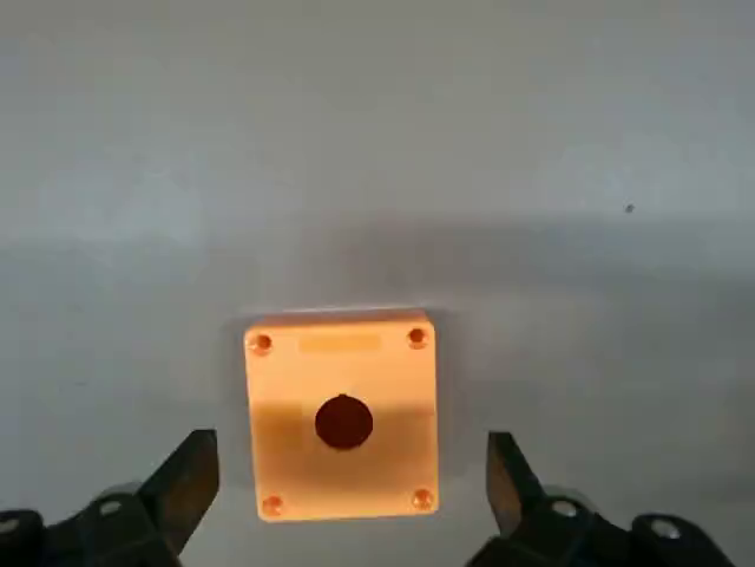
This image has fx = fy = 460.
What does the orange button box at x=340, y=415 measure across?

approx. 7.1 centimetres

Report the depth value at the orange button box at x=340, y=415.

approx. 17.5 centimetres

